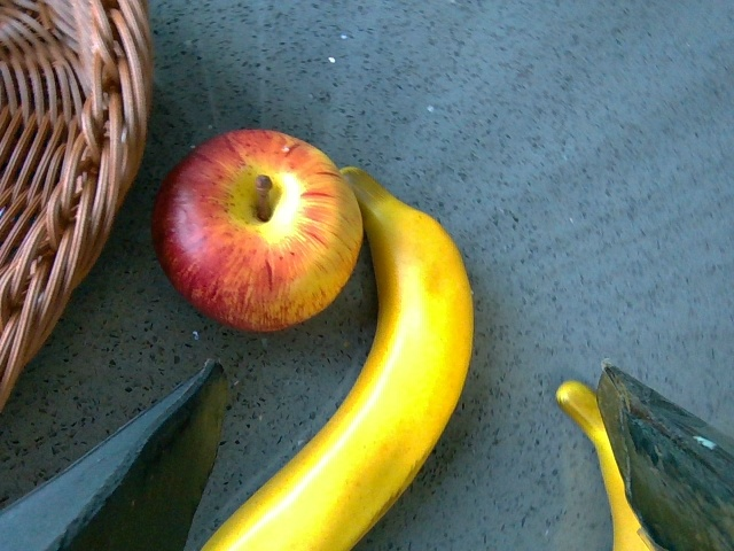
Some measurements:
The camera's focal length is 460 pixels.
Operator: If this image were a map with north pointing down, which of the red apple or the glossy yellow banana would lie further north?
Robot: the glossy yellow banana
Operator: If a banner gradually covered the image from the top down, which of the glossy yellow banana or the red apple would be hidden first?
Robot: the red apple
